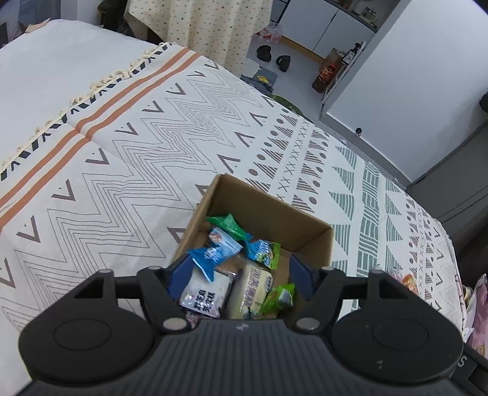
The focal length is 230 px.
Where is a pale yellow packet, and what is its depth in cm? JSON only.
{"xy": [255, 288], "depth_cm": 25.5}
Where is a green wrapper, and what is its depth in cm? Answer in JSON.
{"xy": [227, 225], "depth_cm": 27.8}
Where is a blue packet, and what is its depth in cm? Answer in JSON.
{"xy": [204, 260], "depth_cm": 24.7}
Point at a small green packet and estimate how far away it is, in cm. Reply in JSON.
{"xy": [279, 297], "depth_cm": 24.1}
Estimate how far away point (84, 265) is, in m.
0.23
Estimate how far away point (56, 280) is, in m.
0.20
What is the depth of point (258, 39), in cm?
186.4
